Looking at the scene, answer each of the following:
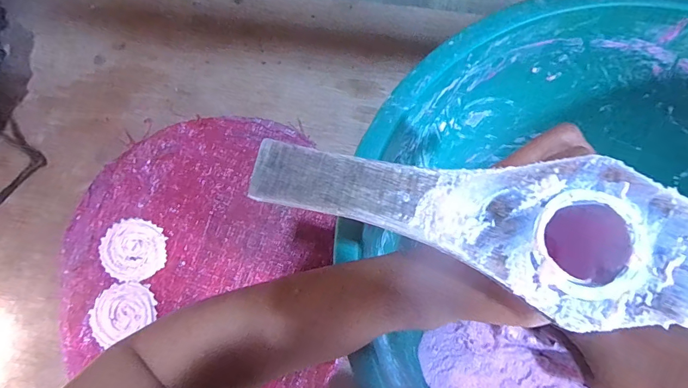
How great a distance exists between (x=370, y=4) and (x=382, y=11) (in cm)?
2.2

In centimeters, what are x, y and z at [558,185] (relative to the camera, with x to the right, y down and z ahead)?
(9.2, -0.4, 16.7)

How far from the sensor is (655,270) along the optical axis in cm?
15.6

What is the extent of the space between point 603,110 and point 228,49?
0.483 m

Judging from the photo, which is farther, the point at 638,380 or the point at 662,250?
the point at 638,380

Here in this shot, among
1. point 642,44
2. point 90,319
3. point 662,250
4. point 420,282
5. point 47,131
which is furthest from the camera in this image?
point 47,131

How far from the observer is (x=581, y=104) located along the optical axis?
456mm

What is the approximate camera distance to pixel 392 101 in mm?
329

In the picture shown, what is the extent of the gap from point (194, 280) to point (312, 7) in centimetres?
40.8

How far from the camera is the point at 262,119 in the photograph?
527 mm

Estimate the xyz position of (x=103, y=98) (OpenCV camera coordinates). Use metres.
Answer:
(-0.331, -0.131, 0.538)

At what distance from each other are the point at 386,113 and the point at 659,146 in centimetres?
34.8

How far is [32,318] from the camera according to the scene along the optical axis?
47.9 cm

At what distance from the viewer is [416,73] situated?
0.333 meters

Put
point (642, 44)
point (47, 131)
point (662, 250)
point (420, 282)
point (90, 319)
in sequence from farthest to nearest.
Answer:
point (47, 131) → point (90, 319) → point (642, 44) → point (420, 282) → point (662, 250)

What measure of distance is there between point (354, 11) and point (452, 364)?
47.2 cm

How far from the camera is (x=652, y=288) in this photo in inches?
6.11

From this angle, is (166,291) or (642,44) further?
(166,291)

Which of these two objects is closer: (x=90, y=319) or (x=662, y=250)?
(x=662, y=250)

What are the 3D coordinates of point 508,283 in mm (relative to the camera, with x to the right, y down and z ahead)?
(69, 37, 164)

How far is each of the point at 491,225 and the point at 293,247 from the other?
346 millimetres

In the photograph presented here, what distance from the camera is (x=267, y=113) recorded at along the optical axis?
1.738 feet

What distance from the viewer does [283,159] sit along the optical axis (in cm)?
18.7
